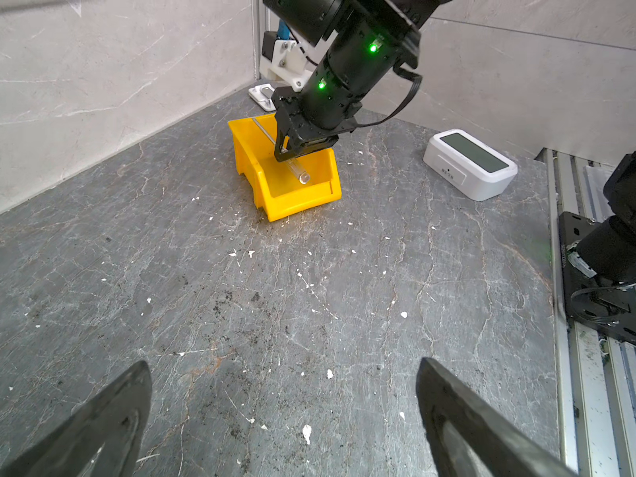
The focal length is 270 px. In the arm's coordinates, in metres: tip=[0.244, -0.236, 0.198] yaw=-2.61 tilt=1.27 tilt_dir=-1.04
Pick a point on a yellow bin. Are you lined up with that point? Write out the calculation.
Yellow bin: at (313, 196)
Going straight down, the gripper lands at: (284, 464)
Offset right in the image ≈ 0.045 m
Offset up in the image ≈ 0.291 m
Image right, in the arm's axes = (cos(yaw), sin(yaw)) = (cos(-2.61), sin(-2.61)) = (-0.862, -0.507)
Image up, in the arm's axes = (-sin(yaw), cos(yaw)) = (0.507, -0.862)
Move = offset right × image right + offset up × image up = 0.045 × (-0.862, -0.507) + 0.291 × (0.507, -0.862) = (0.109, -0.274) m
Goal = tip + move = (0.244, -0.236) + (0.109, -0.274) = (0.353, -0.510) m
Length of the move = √(0.109² + (-0.274)²) = 0.295 m
Lined up (within 0.02 m)? 0.295 ≥ 0.02, so no
